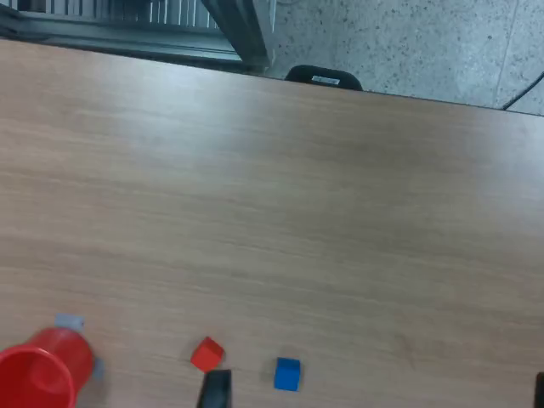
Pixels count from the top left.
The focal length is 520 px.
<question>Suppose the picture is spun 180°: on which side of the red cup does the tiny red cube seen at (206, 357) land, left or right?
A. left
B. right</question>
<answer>A.</answer>
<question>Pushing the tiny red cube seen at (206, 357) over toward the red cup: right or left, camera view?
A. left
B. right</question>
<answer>A.</answer>
